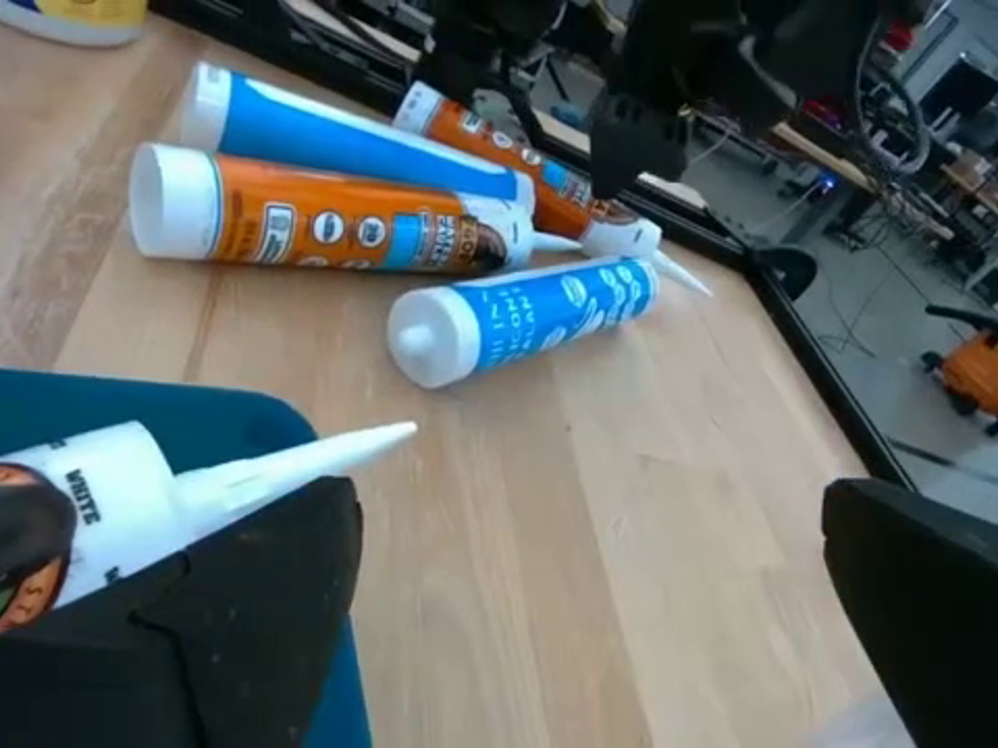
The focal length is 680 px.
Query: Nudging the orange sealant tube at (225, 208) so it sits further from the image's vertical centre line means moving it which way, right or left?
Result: left
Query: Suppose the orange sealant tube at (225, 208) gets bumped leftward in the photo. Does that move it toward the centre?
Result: no
